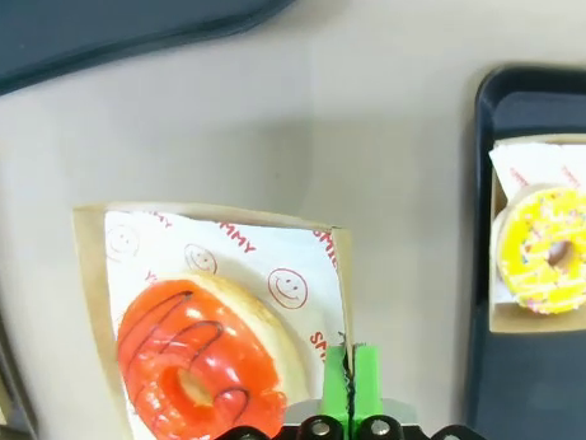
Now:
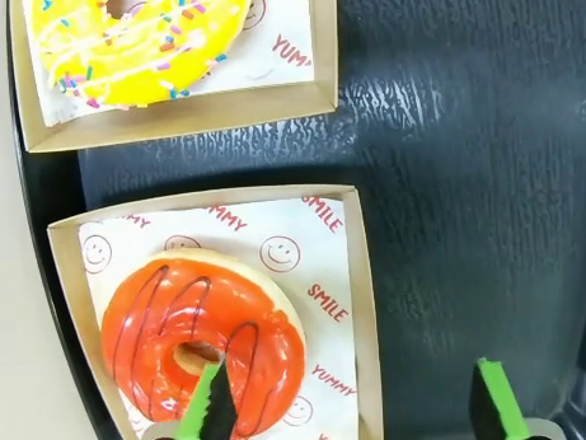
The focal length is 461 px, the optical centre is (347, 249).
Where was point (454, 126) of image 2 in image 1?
out of view
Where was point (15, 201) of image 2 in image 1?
[430, 343]
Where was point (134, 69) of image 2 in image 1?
[567, 301]
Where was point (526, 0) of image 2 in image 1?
out of view
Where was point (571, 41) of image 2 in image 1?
out of view
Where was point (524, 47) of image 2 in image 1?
out of view
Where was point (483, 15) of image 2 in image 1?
out of view
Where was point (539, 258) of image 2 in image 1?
out of view
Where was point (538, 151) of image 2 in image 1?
out of view
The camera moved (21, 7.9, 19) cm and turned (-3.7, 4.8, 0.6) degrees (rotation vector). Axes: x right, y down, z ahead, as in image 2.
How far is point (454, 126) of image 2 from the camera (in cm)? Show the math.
Same point in image 1: out of view, so can't triangulate
Estimated depth ≈ 18.7 cm
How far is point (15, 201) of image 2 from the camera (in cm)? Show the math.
Same point in image 1: (430, 343)
Lens distortion: too large to triangulate
Estimated depth ≈ 19.6 cm
